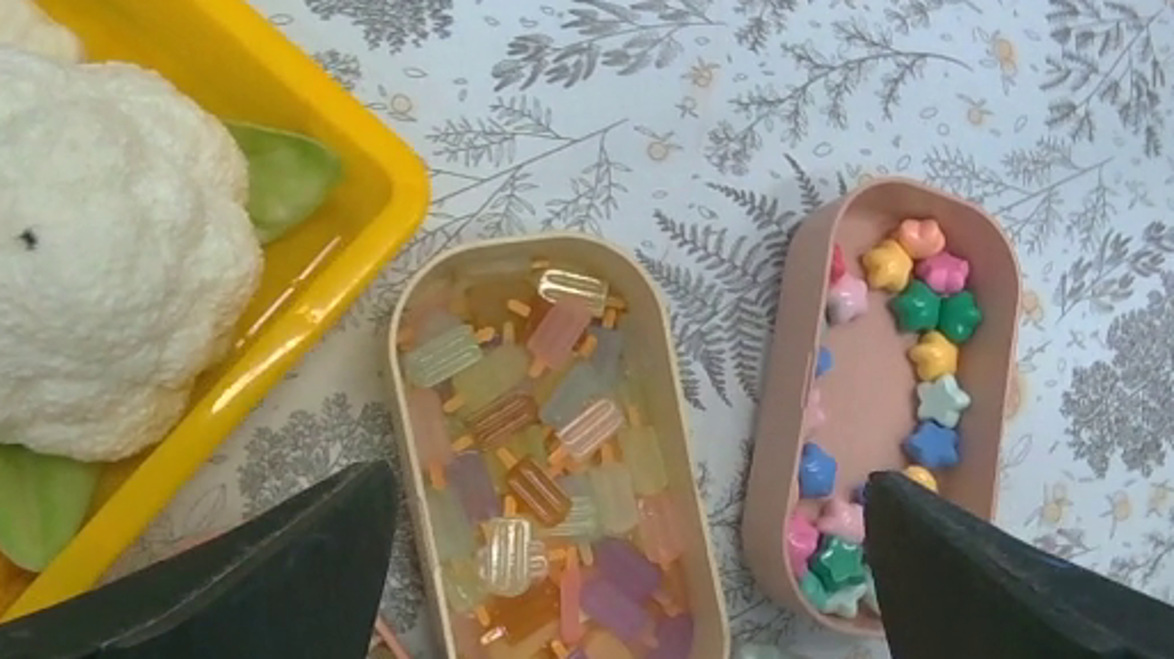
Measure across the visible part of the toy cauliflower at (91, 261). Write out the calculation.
Actual size ≈ 11.4 cm
Endpoints: (91, 65), (91, 461)
Apparent size = 461 - 65 = 396 px
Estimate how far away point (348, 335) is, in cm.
33.3
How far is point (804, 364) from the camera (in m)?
0.36
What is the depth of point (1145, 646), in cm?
7.5
